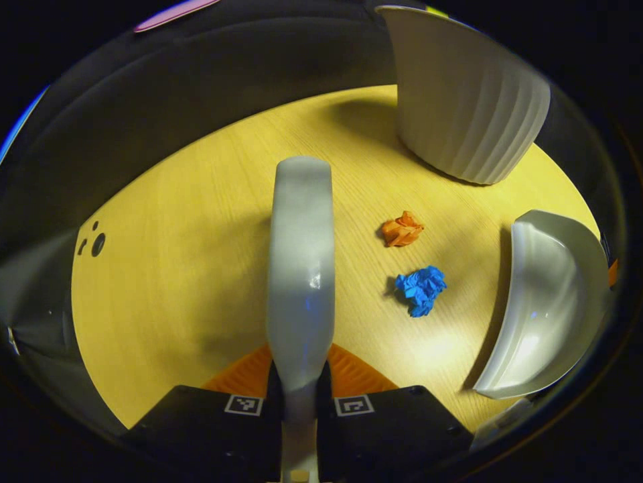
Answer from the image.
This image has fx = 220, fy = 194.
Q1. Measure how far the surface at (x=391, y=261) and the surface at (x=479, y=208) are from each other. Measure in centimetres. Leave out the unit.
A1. 15.3

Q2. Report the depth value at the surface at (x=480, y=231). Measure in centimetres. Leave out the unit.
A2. 20.4

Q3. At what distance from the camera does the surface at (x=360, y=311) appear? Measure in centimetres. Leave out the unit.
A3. 17.6

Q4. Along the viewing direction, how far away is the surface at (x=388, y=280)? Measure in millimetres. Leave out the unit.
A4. 186

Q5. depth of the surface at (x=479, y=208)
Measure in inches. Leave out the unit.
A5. 8.5

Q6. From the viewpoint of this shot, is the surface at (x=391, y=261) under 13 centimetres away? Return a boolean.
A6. false

